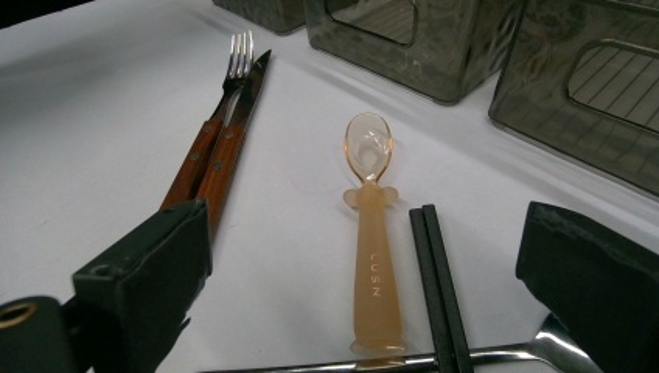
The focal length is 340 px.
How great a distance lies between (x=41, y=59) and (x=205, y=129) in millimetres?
270

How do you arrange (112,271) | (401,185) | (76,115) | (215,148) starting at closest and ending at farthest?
(112,271)
(401,185)
(215,148)
(76,115)

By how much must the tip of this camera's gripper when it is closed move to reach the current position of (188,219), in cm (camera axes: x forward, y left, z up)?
(-3.8, 4.0, -0.1)

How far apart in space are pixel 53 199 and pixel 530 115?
0.935 feet

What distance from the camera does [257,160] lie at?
0.208m

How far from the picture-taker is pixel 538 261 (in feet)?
0.259

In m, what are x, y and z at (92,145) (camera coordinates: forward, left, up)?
(0.240, 0.169, 0.029)

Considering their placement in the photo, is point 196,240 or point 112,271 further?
point 196,240

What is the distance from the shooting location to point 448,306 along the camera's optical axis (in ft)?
0.436

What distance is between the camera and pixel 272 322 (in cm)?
14.1

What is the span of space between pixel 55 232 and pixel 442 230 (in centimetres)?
21.0

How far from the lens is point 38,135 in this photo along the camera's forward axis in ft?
0.839

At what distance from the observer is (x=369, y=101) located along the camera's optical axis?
0.236 m

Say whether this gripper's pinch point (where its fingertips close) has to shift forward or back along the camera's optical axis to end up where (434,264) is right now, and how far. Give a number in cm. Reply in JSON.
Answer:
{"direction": "forward", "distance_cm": 3.3}

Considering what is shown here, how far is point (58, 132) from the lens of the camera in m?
0.255

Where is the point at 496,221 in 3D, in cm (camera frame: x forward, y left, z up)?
(16.2, -8.0, -1.7)

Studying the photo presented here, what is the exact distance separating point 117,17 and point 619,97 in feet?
1.637

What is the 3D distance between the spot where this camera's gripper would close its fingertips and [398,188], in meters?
0.075

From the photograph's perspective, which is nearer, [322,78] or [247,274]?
[247,274]

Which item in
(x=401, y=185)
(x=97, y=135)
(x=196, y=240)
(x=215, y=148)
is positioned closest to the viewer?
(x=196, y=240)

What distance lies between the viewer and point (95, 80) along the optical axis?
305 millimetres

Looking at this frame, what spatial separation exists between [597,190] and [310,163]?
150mm

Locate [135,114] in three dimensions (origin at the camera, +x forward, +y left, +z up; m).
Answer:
(0.260, 0.149, 0.056)

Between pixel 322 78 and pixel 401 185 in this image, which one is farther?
pixel 322 78

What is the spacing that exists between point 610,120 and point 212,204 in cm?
19.7

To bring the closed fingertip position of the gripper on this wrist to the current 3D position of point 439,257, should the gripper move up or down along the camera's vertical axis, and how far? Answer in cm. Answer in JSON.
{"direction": "down", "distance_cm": 2.4}

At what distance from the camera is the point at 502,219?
0.531 ft
